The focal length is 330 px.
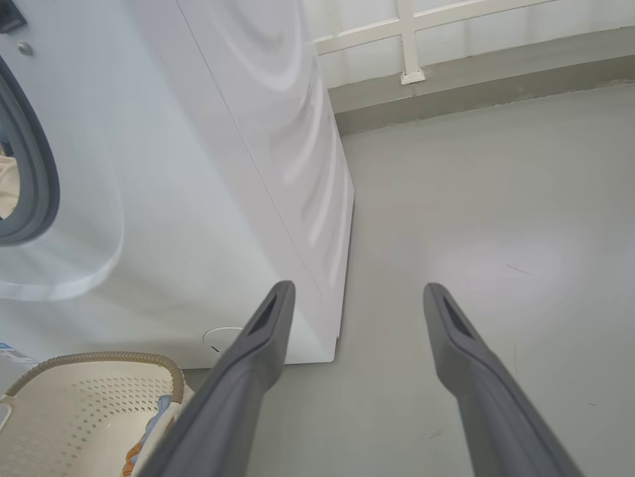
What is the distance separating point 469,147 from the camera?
0.749 metres

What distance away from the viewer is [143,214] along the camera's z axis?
0.293 metres

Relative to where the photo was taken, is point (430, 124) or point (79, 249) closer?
point (79, 249)

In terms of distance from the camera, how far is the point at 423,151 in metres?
0.800

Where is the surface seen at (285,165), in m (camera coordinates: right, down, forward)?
(-0.034, -0.079, 0.360)

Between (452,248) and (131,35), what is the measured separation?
0.508 metres

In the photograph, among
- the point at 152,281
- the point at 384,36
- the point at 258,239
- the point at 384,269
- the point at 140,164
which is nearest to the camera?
the point at 140,164

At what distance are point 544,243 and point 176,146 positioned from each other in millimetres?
529

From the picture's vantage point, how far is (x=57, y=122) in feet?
0.855

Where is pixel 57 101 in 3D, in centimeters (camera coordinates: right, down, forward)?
(-18.7, -9.9, 24.7)

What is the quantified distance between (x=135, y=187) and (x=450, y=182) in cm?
59.3

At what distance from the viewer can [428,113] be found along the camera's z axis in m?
0.903

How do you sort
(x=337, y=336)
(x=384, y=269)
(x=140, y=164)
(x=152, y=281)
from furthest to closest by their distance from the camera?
(x=384, y=269), (x=337, y=336), (x=152, y=281), (x=140, y=164)

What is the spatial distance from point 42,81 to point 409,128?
832mm

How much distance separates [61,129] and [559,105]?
3.221ft

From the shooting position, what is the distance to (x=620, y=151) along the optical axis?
0.579 m

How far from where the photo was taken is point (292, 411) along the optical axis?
44.0 centimetres

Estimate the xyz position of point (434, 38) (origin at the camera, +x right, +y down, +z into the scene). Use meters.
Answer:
(0.366, -0.626, 0.990)

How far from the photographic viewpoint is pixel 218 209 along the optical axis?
27.6 centimetres

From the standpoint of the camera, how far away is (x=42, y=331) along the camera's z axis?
1.599 ft

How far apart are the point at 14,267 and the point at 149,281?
0.192m

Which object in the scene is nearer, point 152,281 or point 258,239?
point 258,239

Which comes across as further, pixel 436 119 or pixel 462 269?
pixel 436 119
